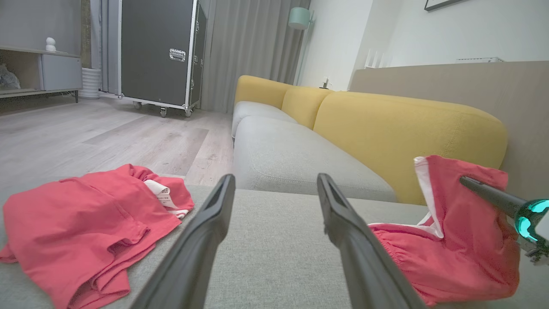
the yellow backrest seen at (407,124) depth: 823 mm
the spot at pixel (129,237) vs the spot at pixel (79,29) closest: The spot at pixel (129,237)
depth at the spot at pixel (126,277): 196 mm
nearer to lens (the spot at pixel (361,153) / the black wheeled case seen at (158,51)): The spot at pixel (361,153)
